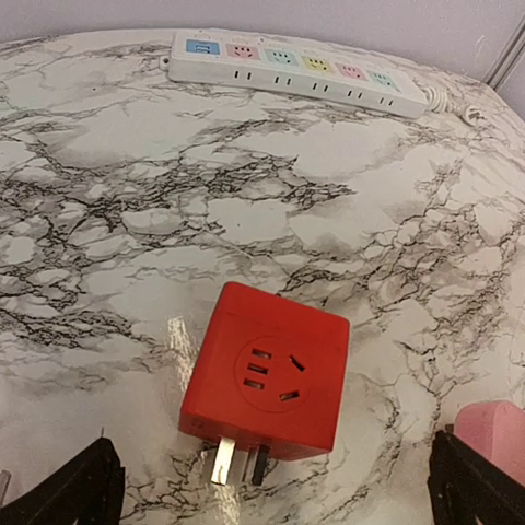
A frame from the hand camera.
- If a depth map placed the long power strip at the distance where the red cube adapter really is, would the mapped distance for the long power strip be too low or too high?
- Too low
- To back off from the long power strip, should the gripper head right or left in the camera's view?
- Right
